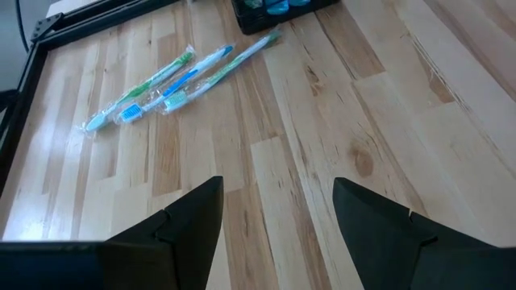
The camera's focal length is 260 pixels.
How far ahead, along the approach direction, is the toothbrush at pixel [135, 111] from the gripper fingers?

257 mm.

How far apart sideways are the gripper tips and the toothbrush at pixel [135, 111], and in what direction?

Left by 183 mm.

